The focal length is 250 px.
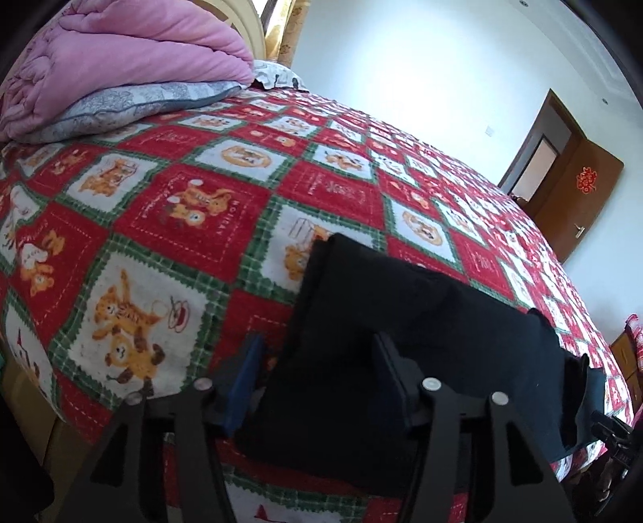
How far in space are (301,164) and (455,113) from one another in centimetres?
240.7

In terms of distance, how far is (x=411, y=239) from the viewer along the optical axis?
210 millimetres

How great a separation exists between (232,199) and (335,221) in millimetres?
81

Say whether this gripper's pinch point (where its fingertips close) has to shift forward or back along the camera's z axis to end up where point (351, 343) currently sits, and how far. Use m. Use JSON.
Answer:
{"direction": "back", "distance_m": 0.020}

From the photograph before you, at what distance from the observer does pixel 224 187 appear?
0.174m

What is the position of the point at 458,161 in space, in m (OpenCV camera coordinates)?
(0.938, -0.730, 1.269)

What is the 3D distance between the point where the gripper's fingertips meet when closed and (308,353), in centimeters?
2.4

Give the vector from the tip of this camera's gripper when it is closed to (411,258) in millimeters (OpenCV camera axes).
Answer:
(80, -48, 60)

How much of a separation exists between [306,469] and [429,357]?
8.7 cm

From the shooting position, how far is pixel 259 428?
0.271 feet

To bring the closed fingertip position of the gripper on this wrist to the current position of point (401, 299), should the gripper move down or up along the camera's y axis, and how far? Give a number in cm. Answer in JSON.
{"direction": "up", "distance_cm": 2.1}

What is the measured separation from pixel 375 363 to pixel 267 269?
0.079 meters

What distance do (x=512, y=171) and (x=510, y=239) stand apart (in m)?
4.239

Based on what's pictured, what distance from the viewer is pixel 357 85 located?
5.530ft

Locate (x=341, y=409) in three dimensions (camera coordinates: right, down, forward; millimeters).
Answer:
(12, 58, 95)

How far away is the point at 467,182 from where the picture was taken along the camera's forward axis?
746mm

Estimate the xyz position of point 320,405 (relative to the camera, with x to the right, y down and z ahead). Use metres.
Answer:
(0.003, 0.055, 0.095)

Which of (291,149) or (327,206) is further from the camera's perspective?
(291,149)

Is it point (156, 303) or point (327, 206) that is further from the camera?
point (327, 206)

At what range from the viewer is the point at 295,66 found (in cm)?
160.6

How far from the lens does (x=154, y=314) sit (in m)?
0.107

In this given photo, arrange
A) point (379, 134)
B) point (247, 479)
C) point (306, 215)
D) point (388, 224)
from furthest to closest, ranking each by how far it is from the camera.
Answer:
point (379, 134) > point (388, 224) > point (306, 215) > point (247, 479)

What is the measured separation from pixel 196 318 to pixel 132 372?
4.6 cm

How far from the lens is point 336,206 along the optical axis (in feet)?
0.672

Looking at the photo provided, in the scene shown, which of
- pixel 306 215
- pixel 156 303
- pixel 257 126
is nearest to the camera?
pixel 156 303

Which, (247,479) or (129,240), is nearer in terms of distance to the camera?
(247,479)

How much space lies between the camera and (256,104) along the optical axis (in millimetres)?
441
